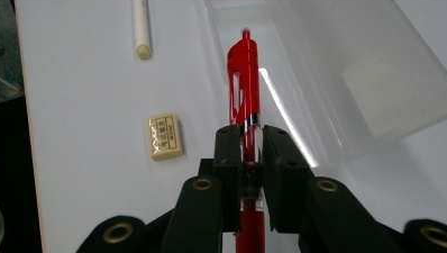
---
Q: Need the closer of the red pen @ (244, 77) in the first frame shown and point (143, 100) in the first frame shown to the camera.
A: The red pen @ (244, 77) in the first frame shown.
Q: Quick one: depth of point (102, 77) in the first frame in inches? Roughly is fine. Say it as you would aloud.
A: Nine inches.
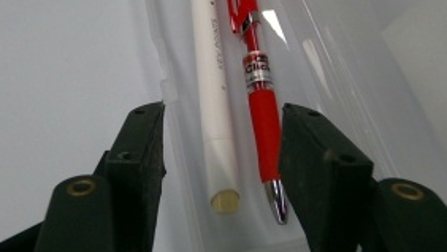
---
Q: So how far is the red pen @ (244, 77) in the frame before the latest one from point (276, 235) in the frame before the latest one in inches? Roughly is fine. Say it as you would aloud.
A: Five inches.
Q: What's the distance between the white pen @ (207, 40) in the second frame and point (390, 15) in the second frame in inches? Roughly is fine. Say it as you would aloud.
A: Four inches.
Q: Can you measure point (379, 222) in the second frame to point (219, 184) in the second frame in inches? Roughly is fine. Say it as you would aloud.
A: Three inches.
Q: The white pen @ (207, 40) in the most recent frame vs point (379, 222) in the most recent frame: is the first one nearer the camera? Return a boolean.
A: False
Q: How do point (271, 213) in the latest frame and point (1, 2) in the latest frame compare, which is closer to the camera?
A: Point (271, 213) in the latest frame.
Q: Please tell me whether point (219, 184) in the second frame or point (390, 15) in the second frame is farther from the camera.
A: Point (390, 15) in the second frame.
